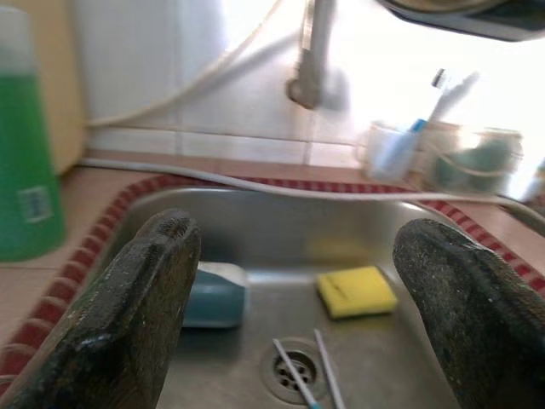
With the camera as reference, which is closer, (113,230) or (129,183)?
(113,230)

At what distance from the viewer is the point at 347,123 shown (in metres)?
0.507

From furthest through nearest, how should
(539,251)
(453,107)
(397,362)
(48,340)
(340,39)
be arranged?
(453,107), (340,39), (397,362), (539,251), (48,340)

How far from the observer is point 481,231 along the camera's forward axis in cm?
39.6

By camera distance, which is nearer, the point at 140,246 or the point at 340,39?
the point at 140,246

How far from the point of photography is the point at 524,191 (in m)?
0.475

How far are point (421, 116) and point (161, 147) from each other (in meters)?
0.355

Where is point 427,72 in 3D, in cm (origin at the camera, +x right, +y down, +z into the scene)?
(22.0, -18.5, 48.7)

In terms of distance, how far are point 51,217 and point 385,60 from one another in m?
0.440

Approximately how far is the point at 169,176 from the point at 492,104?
474 millimetres

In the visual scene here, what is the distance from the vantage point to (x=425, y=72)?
0.487 m

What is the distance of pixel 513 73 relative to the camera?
47.7 centimetres

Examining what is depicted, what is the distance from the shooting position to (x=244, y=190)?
1.445 ft

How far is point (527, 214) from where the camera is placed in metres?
0.483

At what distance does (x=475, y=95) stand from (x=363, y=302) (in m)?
0.352

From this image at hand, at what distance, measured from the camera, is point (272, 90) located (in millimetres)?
474

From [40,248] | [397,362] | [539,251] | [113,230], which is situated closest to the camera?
[40,248]

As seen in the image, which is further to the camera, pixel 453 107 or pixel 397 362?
pixel 453 107

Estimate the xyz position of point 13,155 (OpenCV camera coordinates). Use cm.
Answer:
(-17.4, -3.1, 22.9)

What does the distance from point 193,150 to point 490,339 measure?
47.1 centimetres

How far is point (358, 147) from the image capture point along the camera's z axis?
1.692 ft

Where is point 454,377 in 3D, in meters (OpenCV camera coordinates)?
(0.040, 0.038, 0.075)

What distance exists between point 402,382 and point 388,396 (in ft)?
0.092
